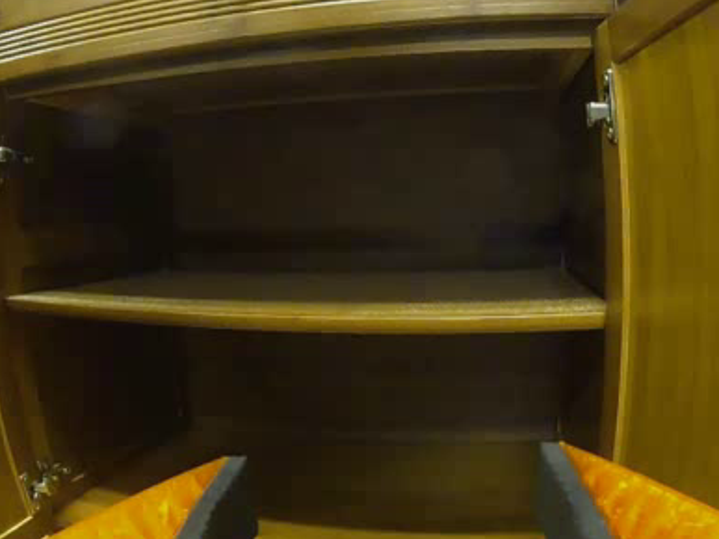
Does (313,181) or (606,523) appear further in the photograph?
(313,181)

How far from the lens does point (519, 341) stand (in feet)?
2.77

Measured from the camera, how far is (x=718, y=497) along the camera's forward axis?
0.24 meters

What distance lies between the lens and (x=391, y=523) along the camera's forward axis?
641 millimetres

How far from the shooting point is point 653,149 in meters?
0.32

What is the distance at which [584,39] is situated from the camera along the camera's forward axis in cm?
39.6

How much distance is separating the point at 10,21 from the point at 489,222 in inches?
26.11

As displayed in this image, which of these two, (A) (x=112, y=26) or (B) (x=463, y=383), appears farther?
(B) (x=463, y=383)

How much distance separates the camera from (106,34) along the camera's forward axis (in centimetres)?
45.7

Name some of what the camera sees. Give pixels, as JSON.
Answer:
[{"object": "inner shelf", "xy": [307, 302]}]

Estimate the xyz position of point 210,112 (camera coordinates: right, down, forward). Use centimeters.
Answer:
(-21.1, -24.6, 78.9)

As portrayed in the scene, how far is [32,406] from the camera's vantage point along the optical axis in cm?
56.7

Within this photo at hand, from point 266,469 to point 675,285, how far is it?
656 mm

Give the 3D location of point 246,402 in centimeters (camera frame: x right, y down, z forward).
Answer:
(-18.2, 24.5, 92.9)

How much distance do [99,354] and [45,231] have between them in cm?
19.6

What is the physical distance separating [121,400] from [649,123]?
0.72 metres

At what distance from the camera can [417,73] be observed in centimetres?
53.1

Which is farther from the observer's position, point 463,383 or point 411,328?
point 463,383
